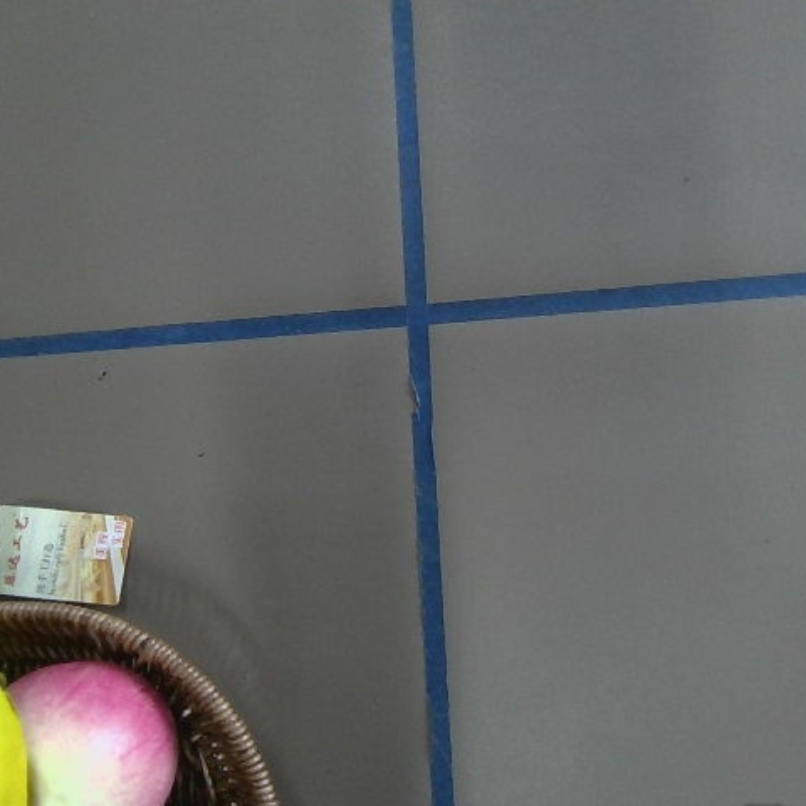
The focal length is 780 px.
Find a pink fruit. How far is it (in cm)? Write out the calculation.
Location: (96, 729)
Opposite edges: (24, 733), (177, 733)
Size in pixels = 177 - 24 = 153 px
True size ≈ 6.1 cm
Depth = focal length · true size / size in pixels = 780 · 6.1 / 153 = 31.1 cm
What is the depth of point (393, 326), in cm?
36.8
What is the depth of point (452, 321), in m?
0.365
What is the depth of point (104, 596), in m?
0.371
